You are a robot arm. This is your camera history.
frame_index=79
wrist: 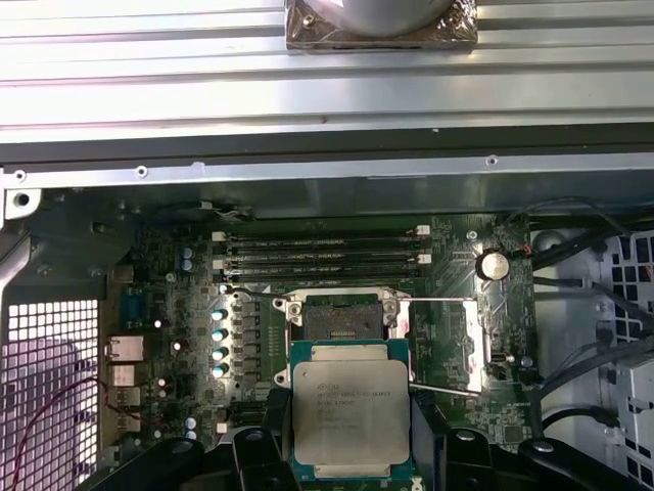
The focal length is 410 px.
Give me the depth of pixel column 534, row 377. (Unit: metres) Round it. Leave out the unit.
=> 0.29
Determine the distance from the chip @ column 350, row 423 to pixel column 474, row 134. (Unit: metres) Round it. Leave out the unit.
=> 0.12
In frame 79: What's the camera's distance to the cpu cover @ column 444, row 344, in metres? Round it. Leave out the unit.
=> 0.30
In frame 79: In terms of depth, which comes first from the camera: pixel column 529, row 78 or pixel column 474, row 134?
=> pixel column 474, row 134
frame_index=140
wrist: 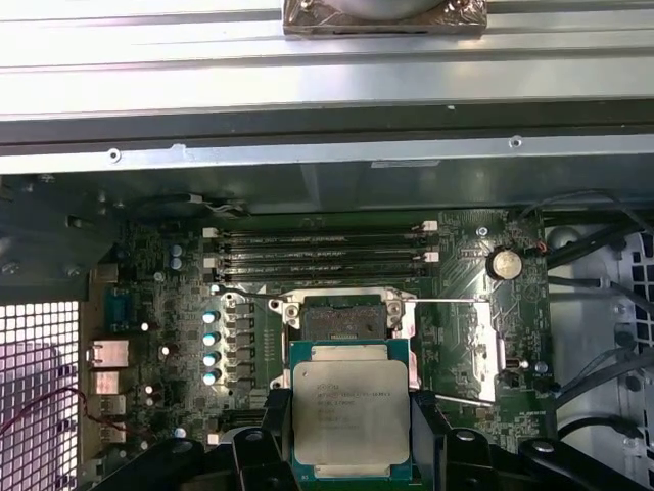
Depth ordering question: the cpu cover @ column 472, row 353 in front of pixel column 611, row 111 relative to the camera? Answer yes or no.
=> No.
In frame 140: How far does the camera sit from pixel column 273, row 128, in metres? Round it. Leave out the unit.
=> 0.14
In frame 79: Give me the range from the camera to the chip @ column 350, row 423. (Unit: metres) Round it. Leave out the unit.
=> 0.15
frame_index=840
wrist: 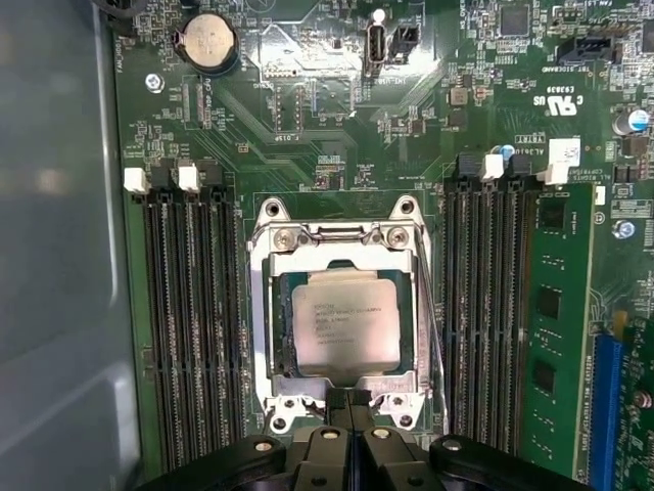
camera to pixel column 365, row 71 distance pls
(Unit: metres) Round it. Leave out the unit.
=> 0.16
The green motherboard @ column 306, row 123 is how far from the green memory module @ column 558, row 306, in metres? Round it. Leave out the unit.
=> 0.12
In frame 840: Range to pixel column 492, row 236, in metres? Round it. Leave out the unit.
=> 0.17
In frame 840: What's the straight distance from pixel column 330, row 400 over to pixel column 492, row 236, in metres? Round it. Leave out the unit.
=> 0.09
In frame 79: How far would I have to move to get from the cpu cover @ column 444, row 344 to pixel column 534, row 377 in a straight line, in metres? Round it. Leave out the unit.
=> 0.07
